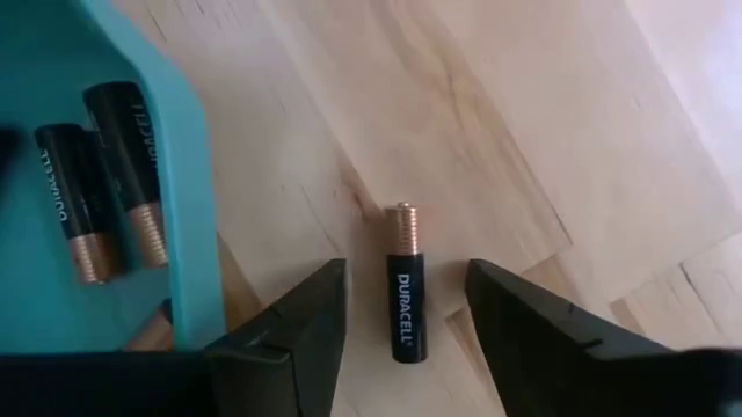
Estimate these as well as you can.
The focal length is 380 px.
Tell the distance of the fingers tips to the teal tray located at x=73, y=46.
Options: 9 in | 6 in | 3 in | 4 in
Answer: 4 in
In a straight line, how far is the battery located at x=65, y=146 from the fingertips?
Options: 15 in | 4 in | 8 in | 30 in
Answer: 4 in
